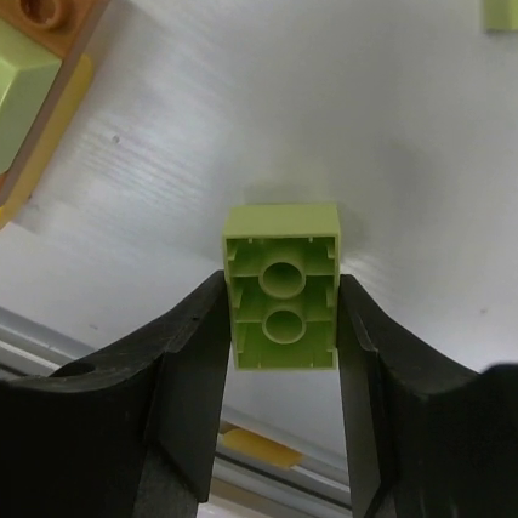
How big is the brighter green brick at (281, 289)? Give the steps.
Physical span ≈ 4.8 cm
Endpoints: (281, 205), (281, 368)
Apparent span = 368 - 205 = 163 px
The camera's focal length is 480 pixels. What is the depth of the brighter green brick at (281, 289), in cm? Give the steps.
Depth = focal length · physical span / apparent span = 480 · 4.8 / 163 = 14.1 cm
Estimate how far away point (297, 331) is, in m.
0.136
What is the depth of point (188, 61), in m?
0.133
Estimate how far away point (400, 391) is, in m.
0.062
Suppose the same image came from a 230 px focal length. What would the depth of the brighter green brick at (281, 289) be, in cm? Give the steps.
Depth = focal length · physical span / apparent span = 230 · 4.8 / 163 = 6.8 cm
